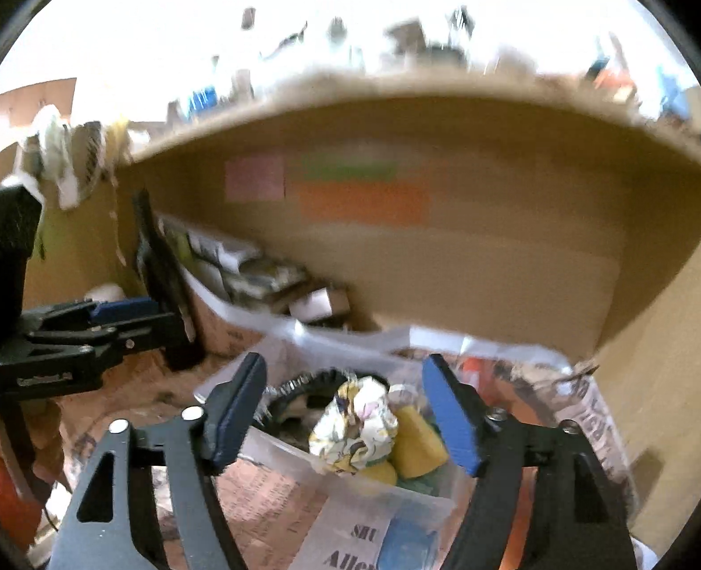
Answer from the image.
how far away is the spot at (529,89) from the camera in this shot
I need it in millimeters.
102 millimeters
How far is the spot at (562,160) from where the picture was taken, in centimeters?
25 centimeters
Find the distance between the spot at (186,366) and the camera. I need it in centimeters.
37 centimeters
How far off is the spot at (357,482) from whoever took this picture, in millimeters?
164 millimeters
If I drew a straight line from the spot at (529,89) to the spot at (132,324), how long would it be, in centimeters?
26 centimeters
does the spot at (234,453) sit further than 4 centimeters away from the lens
Yes
